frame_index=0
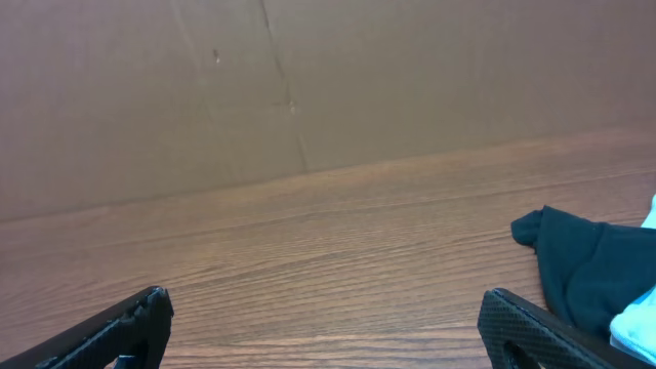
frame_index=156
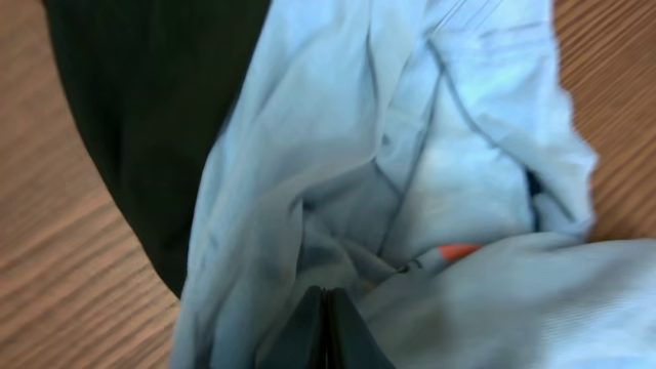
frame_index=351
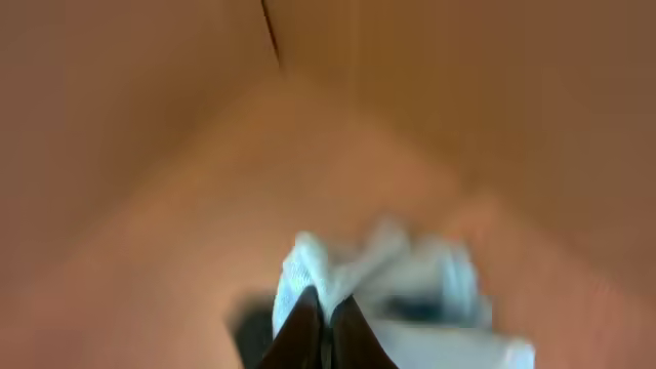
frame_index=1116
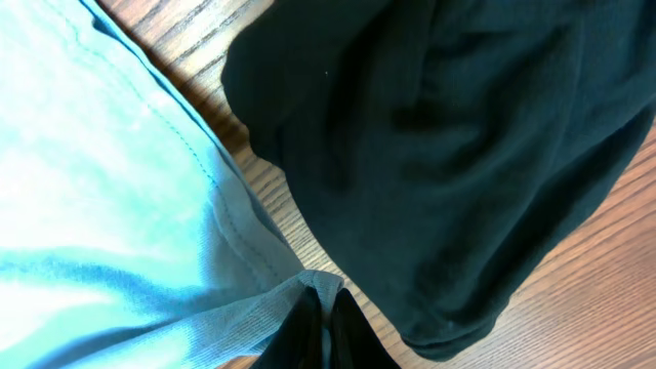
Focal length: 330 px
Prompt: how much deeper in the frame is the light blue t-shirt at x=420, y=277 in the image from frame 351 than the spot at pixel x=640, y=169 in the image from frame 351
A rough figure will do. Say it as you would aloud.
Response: six inches

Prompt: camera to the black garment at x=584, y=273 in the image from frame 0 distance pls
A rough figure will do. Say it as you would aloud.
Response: eleven inches

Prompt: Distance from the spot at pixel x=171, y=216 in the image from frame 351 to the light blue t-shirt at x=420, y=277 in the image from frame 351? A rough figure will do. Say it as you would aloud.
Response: fifteen inches

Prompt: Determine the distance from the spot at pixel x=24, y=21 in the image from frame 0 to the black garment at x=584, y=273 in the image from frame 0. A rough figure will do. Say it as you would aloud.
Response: thirty-three inches

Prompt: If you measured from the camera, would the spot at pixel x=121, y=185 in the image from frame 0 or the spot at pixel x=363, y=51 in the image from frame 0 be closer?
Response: the spot at pixel x=363, y=51 in the image from frame 0

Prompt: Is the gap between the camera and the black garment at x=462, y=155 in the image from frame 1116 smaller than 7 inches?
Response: yes

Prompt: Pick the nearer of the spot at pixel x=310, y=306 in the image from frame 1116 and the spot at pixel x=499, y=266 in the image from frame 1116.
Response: the spot at pixel x=310, y=306 in the image from frame 1116

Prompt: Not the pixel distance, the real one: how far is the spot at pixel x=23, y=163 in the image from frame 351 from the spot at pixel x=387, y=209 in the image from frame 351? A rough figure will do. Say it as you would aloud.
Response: seventeen inches

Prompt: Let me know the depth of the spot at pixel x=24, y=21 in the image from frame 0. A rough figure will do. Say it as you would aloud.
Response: twenty-two inches

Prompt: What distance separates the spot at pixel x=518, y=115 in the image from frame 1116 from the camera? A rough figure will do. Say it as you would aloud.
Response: five inches

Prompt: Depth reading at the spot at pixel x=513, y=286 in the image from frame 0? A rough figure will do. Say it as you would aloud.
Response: twelve inches

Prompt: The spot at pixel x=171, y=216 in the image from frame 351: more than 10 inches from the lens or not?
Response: yes

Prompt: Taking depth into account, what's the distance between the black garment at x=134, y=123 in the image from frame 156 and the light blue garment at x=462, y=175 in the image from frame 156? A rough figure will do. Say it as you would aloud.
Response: six inches

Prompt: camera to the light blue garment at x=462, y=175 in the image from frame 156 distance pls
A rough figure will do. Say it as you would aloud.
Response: seven inches

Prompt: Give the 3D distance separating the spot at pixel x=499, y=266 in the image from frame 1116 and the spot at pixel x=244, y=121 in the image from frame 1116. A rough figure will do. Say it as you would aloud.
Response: five inches

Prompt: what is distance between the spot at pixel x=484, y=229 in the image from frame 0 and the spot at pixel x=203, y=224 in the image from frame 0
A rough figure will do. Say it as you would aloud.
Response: seventeen inches

